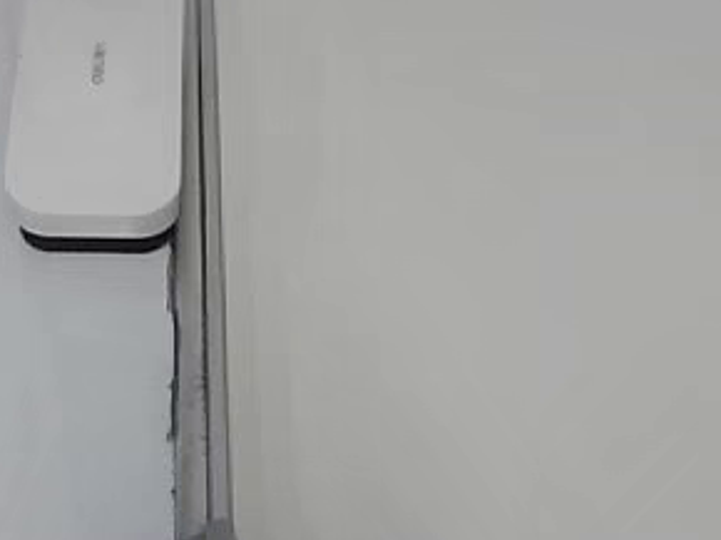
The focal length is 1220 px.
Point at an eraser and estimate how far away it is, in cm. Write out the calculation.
Location: (95, 105)
Edge pixels: (12, 111), (183, 116)
Apparent size = √((183 − 12)² + (116 − 111)²) = 171 px
Real size ≈ 6.1 cm
Distance from the camera = focal length × real size / apparent size = 1220 × 6.1 / 171 = 43.5 cm
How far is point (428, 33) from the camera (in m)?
0.520
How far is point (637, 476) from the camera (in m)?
0.392
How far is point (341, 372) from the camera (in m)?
0.412
